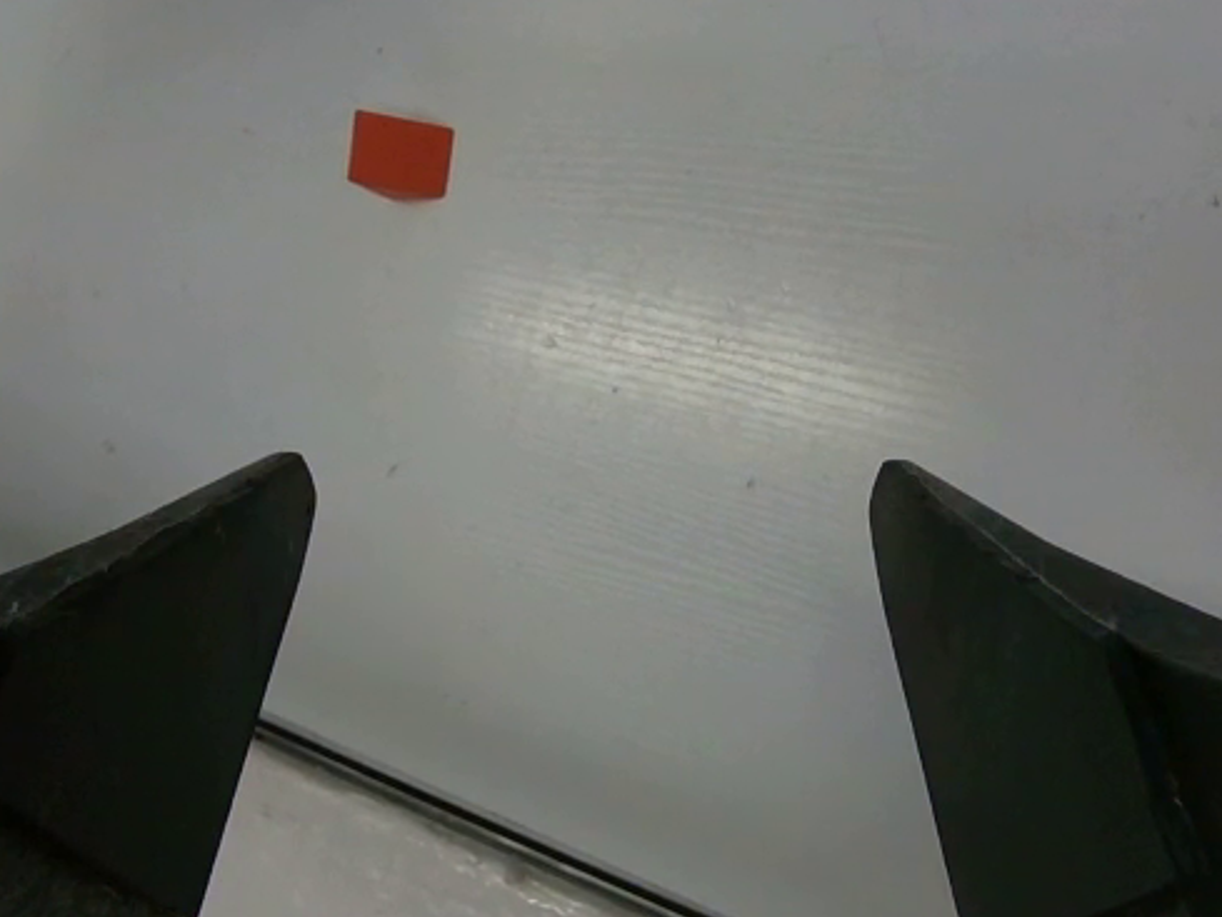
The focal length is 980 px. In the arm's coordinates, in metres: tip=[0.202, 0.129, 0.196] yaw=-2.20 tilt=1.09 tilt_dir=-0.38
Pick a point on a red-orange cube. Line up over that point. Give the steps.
Red-orange cube: pixel (398, 161)
Where the gripper would land: (856, 503)
Gap right in the image: about -0.170 m
Gap up in the image: about 0.132 m
Image right, in the arm's axes = (cos(yaw), sin(yaw)) = (cos(-2.20), sin(-2.20)) = (-0.589, -0.808)
Image up, in the arm's axes = (-sin(yaw), cos(yaw)) = (0.808, -0.589)
Move = gap right * image right + gap up * image up = -0.170 * (-0.589, -0.808) + 0.132 * (0.808, -0.589) = (0.207, 0.060) m
Target = tip + move = (0.202, 0.129) + (0.207, 0.060) = (0.409, 0.189) m
Length of the move = sqrt(0.207^2 + 0.060^2) = 0.216 m
Lined up to begin with (within 0.02 m)? 0.216 >= 0.02, so no
